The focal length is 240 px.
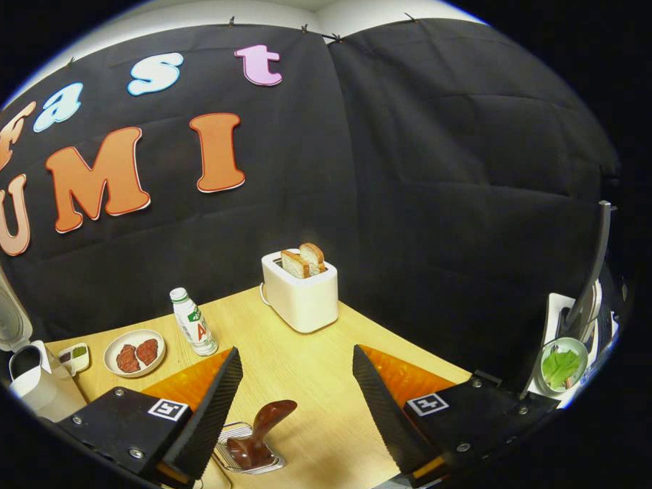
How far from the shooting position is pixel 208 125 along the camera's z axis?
1.828 ft

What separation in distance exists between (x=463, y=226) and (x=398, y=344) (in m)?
0.48

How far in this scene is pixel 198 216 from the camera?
0.62 m

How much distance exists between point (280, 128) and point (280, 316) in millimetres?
699

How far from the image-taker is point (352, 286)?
3.535ft

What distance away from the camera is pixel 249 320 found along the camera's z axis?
55.9 centimetres

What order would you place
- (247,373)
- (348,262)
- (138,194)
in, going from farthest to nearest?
(348,262)
(138,194)
(247,373)

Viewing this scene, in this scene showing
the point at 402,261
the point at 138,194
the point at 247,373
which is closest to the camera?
the point at 247,373

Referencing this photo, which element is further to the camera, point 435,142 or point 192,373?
point 435,142

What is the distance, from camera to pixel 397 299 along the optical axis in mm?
914

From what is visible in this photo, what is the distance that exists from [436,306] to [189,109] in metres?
1.18

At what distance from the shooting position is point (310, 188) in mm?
829

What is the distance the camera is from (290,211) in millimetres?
806

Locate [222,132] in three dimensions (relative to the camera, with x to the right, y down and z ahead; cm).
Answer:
(-31.3, -41.5, 59.1)

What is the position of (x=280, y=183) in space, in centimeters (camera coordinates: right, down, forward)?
(-15.2, -24.3, 75.6)

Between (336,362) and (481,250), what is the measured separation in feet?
1.93

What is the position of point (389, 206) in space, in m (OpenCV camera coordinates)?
(0.244, -0.165, 0.837)

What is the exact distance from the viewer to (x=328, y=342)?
1.538 ft

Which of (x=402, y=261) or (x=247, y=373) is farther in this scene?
(x=402, y=261)

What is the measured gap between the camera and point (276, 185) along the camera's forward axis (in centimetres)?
74.8

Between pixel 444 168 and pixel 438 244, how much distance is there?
29.3cm

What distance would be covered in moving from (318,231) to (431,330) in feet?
2.19

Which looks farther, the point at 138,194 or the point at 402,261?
the point at 402,261
